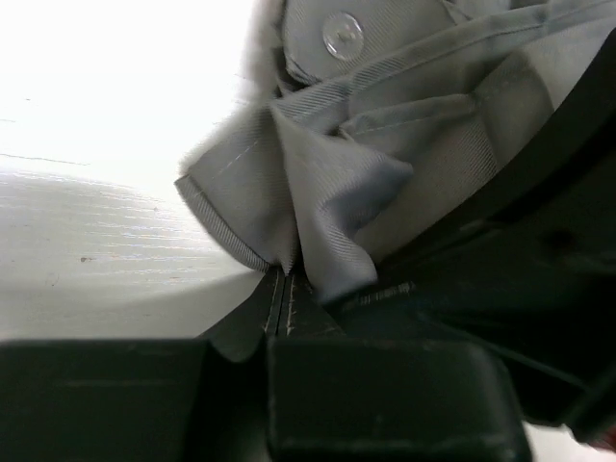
1. How far must I push the gripper forward so the fingertips line up with the clothing near (x=327, y=183) in mm? Leave out the unit.
10
